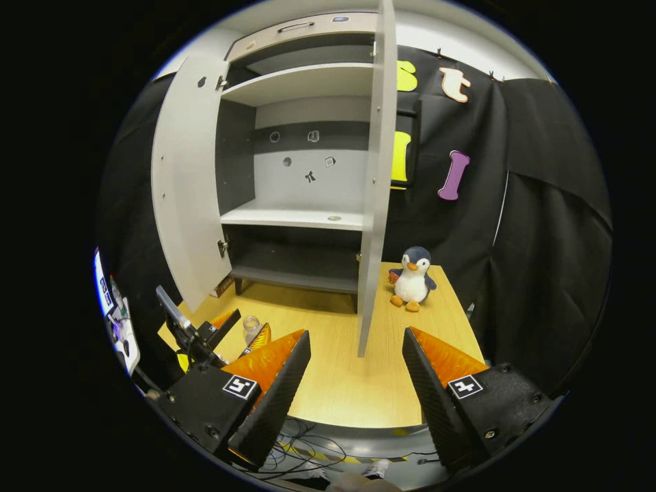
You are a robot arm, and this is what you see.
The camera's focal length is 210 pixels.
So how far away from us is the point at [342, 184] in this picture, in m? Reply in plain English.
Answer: Depth: 0.626 metres.
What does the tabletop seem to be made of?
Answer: Light wood or wood laminate
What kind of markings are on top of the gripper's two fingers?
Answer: Black and white square markers
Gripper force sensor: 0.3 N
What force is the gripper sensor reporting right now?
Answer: The gripper force sensor reads 0.3 N.
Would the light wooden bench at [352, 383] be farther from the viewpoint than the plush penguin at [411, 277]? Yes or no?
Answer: No.
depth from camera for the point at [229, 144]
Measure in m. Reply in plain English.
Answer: Roughly 0.489 metres from the viewpoint.
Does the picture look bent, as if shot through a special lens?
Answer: Yes, a fisheye look
